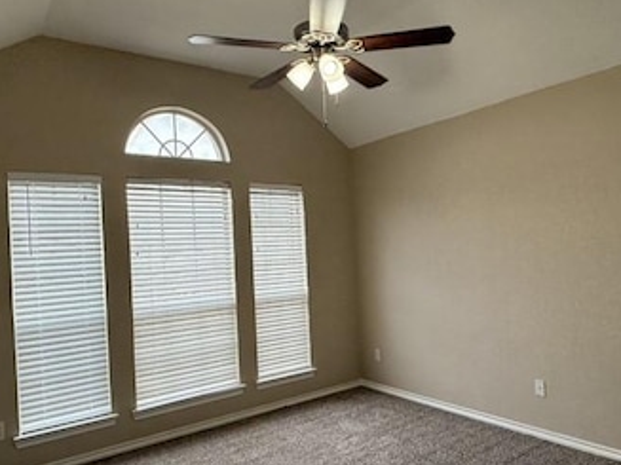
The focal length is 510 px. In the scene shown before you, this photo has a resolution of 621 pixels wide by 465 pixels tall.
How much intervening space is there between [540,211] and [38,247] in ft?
11.3

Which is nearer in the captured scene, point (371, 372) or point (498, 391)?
point (498, 391)

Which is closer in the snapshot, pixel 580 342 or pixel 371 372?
pixel 580 342

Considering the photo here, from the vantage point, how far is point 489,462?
318cm

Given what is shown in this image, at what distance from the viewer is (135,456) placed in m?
3.59

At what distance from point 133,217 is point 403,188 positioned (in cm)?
230

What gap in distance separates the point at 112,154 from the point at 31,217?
0.69 metres

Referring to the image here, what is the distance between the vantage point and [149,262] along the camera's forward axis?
3.88 m

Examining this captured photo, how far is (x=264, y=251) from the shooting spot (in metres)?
4.49

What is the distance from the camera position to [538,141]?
11.7ft

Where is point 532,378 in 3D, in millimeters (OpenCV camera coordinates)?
(1636, 1078, 3616)

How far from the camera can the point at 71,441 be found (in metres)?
3.50

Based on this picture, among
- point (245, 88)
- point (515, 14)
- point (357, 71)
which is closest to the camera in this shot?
point (357, 71)

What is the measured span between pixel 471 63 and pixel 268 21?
1.42 metres

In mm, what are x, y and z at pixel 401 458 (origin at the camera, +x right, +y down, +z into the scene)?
(614, 1512, 3310)

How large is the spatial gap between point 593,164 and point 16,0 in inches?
139

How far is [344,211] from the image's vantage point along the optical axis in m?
5.07

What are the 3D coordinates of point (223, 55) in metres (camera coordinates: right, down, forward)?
(-0.66, -1.35, 3.97)

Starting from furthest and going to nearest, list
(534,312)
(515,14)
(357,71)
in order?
(534,312)
(515,14)
(357,71)

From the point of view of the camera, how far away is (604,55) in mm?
3097

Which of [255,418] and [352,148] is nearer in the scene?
[255,418]

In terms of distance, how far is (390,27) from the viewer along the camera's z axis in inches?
134

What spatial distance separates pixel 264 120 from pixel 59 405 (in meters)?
2.71
